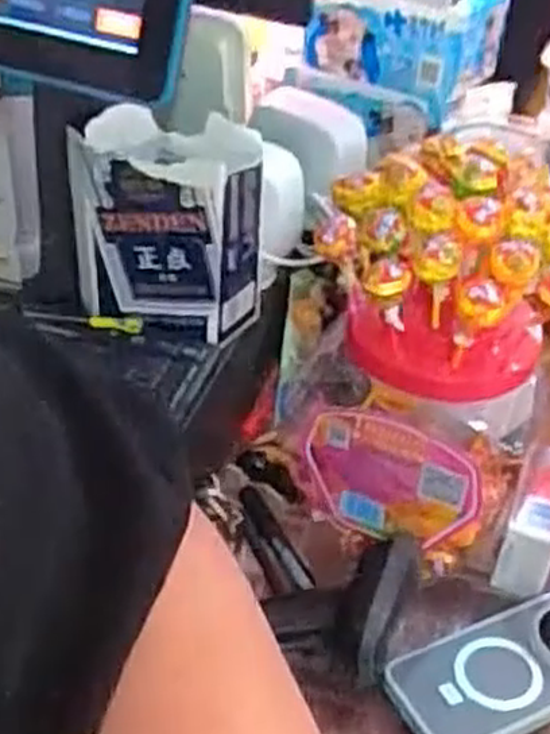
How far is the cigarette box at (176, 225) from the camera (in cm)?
66.8
